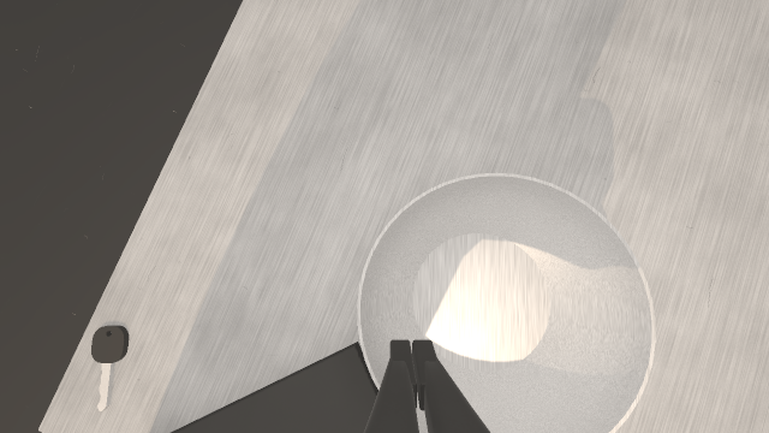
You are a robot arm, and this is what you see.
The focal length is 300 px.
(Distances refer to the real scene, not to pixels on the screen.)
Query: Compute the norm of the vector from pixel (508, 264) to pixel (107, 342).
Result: 0.264 metres
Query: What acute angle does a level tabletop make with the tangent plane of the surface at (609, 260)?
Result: 71°
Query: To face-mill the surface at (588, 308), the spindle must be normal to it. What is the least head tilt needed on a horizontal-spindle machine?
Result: 37°
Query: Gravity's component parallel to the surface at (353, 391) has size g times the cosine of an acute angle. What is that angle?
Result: 90°
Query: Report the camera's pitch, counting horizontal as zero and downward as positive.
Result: 80°
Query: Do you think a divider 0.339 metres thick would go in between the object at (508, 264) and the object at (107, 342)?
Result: no
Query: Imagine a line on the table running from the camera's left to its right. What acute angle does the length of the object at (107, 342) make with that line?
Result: 90°
